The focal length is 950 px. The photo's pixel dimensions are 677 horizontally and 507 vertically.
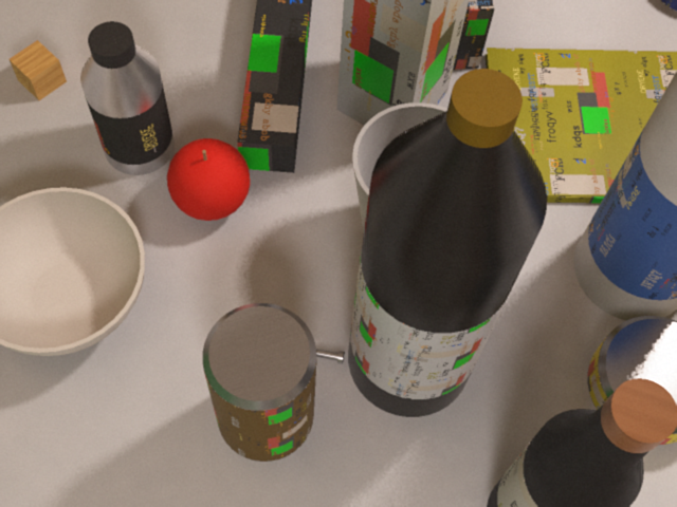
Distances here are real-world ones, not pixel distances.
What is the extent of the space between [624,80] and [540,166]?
0.381ft

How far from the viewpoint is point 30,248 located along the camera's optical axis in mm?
690

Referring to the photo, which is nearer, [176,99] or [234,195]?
[234,195]

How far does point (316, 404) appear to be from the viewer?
2.157 feet

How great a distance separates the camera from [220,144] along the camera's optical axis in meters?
0.690

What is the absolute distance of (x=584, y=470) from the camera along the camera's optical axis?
469 mm

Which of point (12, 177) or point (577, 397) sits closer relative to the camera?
point (577, 397)

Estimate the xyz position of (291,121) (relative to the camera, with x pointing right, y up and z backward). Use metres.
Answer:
(-0.036, 0.100, -0.717)

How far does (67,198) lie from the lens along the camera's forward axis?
67.8 centimetres

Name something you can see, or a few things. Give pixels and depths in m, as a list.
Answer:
- bowl [66,270]: 0.692 m
- can [261,379]: 0.536 m
- block [38,70]: 0.742 m
- bottle [127,100]: 0.654 m

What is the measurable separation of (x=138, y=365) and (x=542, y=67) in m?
0.407

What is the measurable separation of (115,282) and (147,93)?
0.453ft

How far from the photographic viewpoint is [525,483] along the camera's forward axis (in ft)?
1.713

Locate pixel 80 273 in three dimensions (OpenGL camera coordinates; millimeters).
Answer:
(-188, -14, -691)

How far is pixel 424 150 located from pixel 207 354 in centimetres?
19.2

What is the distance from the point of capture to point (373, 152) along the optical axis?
0.668 m

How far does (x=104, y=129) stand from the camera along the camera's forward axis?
0.687m
